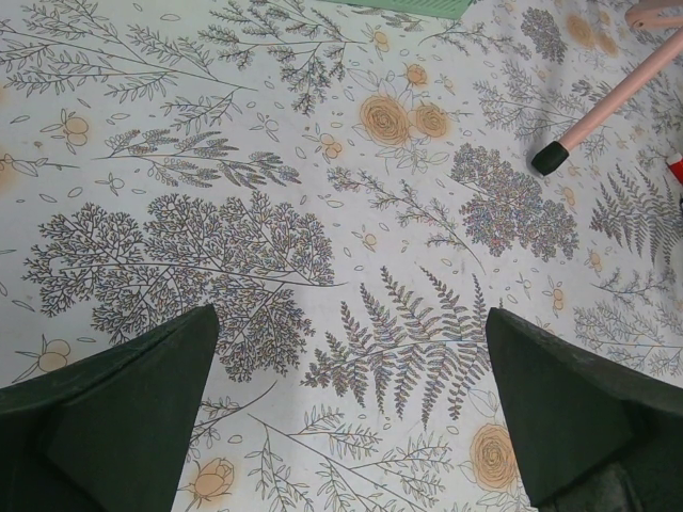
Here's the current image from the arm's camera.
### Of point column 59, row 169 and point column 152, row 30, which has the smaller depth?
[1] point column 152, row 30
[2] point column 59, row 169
2

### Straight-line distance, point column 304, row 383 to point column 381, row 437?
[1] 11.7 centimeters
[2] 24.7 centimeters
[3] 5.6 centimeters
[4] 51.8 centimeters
3

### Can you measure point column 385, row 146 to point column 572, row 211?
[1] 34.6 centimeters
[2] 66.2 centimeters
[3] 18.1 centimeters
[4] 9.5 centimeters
3

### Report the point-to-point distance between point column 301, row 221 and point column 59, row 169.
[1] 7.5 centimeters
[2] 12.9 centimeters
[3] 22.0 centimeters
2

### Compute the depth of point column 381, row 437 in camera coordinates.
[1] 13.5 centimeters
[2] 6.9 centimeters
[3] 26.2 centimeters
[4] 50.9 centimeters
3

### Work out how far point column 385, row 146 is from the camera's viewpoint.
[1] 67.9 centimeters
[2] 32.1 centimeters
2

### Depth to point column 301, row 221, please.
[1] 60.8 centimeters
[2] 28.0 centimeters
2

